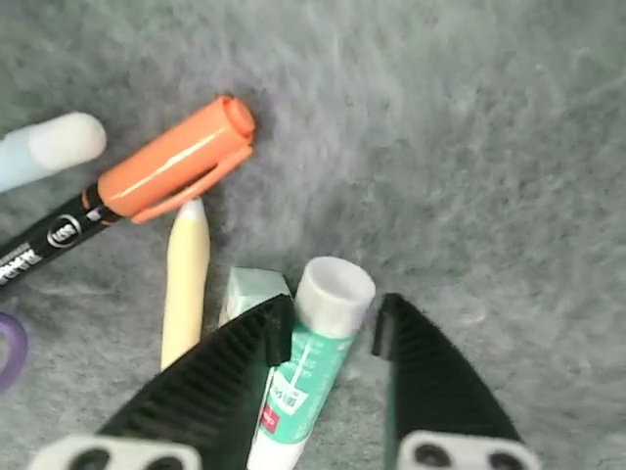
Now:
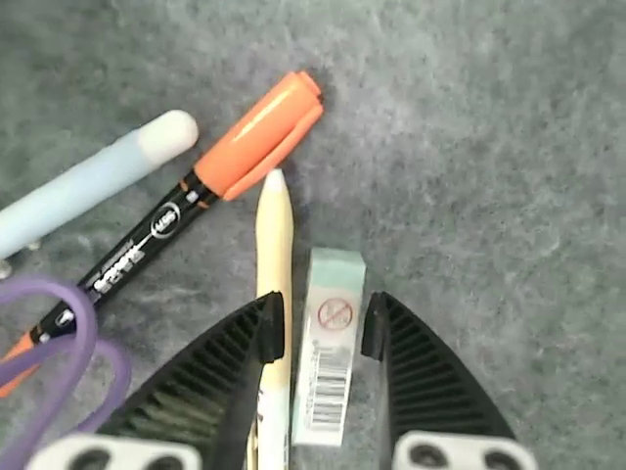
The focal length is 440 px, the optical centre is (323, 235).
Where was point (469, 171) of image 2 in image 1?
[411, 230]
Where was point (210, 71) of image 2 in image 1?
[127, 69]
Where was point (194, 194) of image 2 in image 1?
[96, 213]
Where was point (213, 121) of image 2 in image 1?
[129, 125]
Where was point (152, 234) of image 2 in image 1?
[49, 242]
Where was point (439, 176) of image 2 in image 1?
[375, 230]
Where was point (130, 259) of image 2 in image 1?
[26, 261]
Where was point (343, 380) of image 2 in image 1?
hidden
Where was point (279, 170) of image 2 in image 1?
[196, 201]
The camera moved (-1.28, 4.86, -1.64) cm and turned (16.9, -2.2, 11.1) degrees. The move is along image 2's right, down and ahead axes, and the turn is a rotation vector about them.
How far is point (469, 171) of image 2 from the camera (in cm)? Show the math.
Same point in image 1: (411, 230)
Lens distortion: small
Corrected for the turn = (411, 230) rotated by (-16.9, 2.2, -11.1) degrees = (442, 343)
Parallax in y = 343 - 171 = 172 px
Pixels from centre = 343 - 235 = 108 px
Depth = (focal length · move down - pixels from centre · move ahead) / parallax = (440 · 4.86 - 108 · (-1.64)) / 172 = (2138.4 - (-177.12)) / 172 = 2315.52 / 172 = 13.5 cm
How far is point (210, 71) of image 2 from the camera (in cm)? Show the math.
Same point in image 1: (127, 69)
Lens distortion: small
Corrected for the turn = (127, 69) rotated by (-16.9, 2.2, -11.1) degrees = (142, 242)
Parallax in y = 242 - 71 = 171 px
Pixels from centre = 242 - 235 = 7 px
Depth = (focal length · move down - pixels from centre · move ahead) / parallax = (440 · 4.86 - 7 · (-1.64)) / 171 = (2138.4 - (-11.48)) / 171 = 2149.88 / 171 = 12.6 cm
